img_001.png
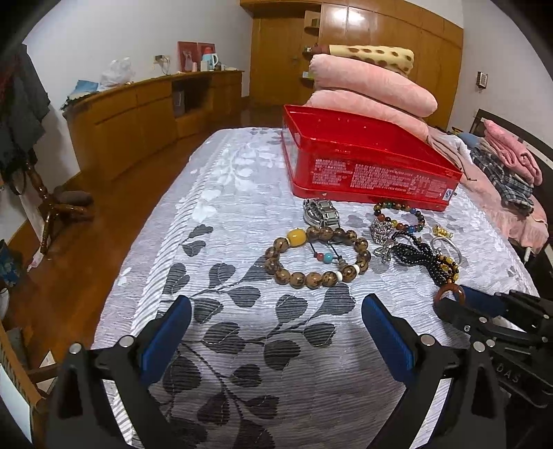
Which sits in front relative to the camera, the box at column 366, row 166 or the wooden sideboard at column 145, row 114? The box.
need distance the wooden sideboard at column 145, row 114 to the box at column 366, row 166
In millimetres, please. 1628 mm.
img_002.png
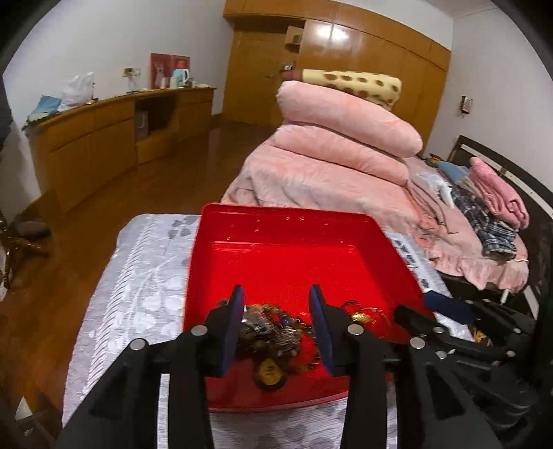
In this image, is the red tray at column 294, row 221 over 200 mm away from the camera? Yes.
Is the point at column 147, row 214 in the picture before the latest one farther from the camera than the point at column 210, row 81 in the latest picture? No.
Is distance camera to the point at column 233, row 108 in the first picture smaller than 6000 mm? Yes.
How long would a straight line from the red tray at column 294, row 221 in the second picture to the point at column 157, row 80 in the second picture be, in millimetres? 2450 mm.
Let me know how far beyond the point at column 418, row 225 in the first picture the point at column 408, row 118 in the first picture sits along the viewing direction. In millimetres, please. 562 mm.
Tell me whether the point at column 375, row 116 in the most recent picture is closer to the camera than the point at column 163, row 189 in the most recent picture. Yes.
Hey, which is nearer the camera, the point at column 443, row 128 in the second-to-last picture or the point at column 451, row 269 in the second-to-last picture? The point at column 451, row 269 in the second-to-last picture.
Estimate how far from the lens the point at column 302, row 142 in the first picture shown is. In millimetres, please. 192 mm.
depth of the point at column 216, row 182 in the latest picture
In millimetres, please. 1458 mm.
